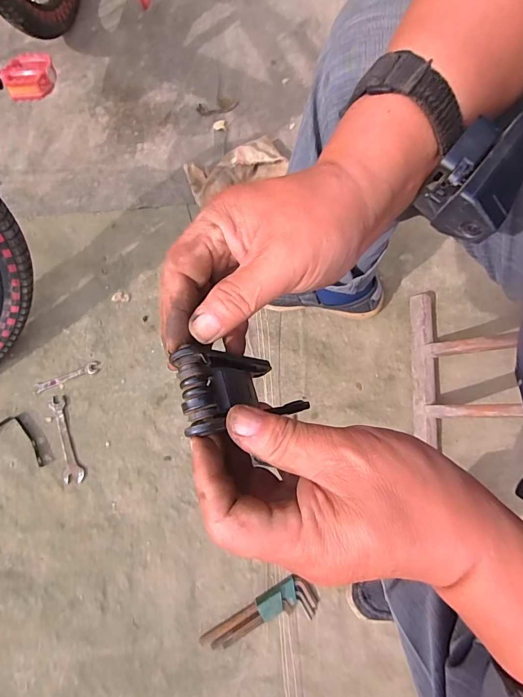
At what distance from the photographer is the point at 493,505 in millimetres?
180

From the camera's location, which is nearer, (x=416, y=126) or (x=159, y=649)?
(x=416, y=126)

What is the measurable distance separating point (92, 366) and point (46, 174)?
0.442 metres

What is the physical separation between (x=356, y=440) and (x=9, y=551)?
651 mm

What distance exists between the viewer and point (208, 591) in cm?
58.5

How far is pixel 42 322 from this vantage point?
27.04 inches

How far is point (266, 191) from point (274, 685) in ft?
2.234

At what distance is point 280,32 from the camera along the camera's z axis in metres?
0.930

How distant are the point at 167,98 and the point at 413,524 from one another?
95.4 centimetres

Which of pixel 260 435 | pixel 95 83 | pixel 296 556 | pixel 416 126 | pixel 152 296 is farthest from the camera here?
pixel 95 83

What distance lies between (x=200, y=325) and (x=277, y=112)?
834mm

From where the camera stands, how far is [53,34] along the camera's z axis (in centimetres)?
81.1

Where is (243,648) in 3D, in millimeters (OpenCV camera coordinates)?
(-29, 450, 572)

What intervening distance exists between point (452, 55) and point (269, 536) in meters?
0.257

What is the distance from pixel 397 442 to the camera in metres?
0.183

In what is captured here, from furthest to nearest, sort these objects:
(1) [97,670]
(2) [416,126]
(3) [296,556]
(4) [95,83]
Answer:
(4) [95,83], (1) [97,670], (2) [416,126], (3) [296,556]

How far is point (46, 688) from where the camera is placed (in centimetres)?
52.0

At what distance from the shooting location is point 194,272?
206mm

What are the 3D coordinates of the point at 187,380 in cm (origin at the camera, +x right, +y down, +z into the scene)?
(-3.9, 1.7, 19.7)

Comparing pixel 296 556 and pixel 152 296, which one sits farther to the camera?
pixel 152 296

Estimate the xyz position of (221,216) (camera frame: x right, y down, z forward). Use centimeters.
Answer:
(-2.2, -7.0, 20.2)

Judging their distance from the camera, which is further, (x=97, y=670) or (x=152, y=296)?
(x=152, y=296)

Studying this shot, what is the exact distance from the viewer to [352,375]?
28.46 inches
